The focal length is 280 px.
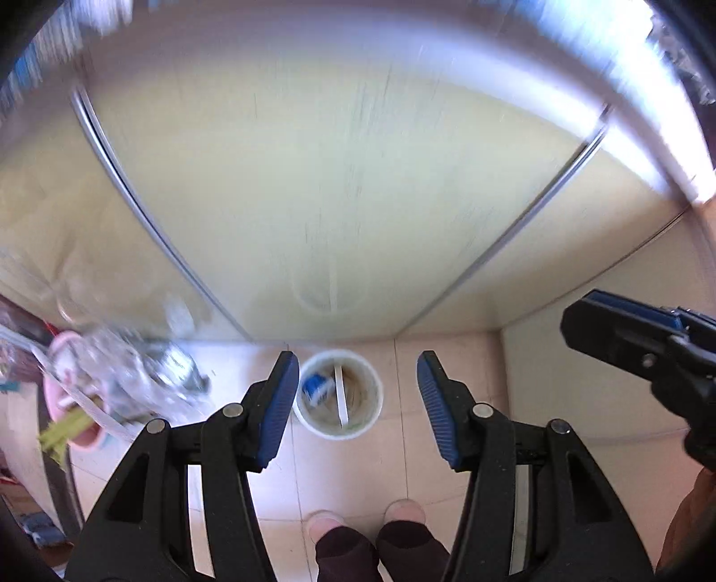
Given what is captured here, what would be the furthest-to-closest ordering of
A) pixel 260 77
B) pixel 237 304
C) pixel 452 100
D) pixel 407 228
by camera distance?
1. pixel 237 304
2. pixel 407 228
3. pixel 452 100
4. pixel 260 77

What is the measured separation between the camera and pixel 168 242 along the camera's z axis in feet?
0.698

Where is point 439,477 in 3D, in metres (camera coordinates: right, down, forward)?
(0.226, 0.530, 0.622)

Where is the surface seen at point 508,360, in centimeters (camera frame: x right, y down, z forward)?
(43.6, 20.6, 70.4)

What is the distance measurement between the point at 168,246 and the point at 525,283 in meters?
0.497

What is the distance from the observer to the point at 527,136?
13.6cm

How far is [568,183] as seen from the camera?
0.577 ft

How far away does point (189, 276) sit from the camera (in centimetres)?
28.3

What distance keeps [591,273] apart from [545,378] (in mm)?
295

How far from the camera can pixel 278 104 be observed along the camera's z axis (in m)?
0.114

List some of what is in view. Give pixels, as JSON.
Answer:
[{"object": "floor", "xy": [448, 358]}, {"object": "bin", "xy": [339, 394]}]

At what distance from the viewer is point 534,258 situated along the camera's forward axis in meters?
0.312

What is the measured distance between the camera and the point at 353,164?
0.163 meters

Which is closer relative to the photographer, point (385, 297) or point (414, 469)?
point (385, 297)

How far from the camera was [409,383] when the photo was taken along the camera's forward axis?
2.313 ft

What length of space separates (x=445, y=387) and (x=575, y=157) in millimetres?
204

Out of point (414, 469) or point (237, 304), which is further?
point (414, 469)

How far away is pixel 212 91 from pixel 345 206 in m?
0.130
